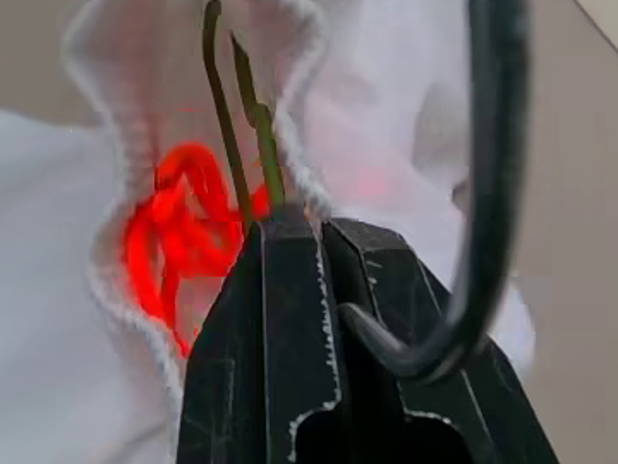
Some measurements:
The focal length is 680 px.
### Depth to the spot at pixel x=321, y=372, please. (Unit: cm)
Roughly 6.2 cm from the viewpoint.

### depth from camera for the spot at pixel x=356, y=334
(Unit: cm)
It's about 6.8 cm away.

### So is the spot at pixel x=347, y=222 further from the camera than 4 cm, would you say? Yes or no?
yes

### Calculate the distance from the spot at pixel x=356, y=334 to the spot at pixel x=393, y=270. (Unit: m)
roughly 0.009 m

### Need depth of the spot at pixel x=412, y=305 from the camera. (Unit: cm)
Somewhere near 7.0 cm.

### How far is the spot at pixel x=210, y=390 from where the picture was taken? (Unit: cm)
Roughly 6.2 cm.

